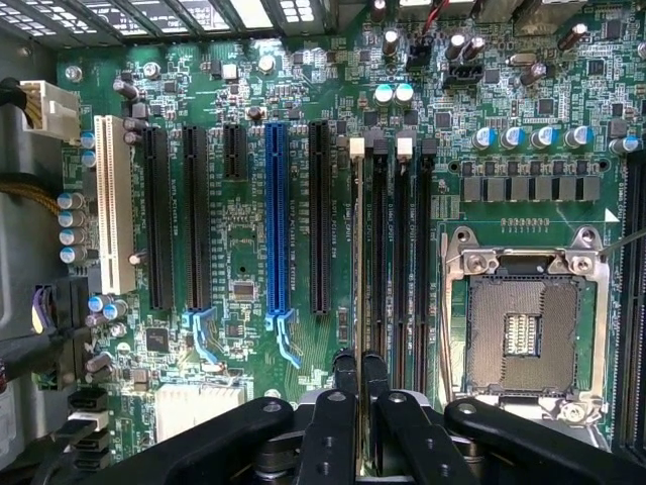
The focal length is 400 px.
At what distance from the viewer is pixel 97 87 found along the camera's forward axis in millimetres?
200

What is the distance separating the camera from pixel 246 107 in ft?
0.636

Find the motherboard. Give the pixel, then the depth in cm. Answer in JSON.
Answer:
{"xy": [243, 254], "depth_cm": 20.1}

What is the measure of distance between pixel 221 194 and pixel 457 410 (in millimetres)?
147

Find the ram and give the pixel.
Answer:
[358,254]

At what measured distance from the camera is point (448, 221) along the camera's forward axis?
188 millimetres

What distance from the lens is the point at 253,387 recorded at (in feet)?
0.675

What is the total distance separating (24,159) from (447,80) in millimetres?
206

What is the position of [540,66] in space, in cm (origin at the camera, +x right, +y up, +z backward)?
(9.4, 7.8, -16.9)

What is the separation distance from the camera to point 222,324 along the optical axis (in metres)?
0.204

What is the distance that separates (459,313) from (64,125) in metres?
0.213

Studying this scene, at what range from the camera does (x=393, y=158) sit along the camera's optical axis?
18.7cm

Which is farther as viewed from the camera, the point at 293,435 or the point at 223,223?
the point at 223,223

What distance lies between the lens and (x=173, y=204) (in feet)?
0.658

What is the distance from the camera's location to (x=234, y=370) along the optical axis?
0.674 feet

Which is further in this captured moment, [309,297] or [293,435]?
[309,297]

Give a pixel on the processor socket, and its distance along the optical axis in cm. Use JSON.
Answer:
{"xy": [525, 334], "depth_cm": 18.9}

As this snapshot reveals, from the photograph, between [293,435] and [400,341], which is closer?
[293,435]

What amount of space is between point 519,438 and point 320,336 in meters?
0.120

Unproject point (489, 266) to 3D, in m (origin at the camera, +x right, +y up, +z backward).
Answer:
(0.078, -0.009, -0.185)
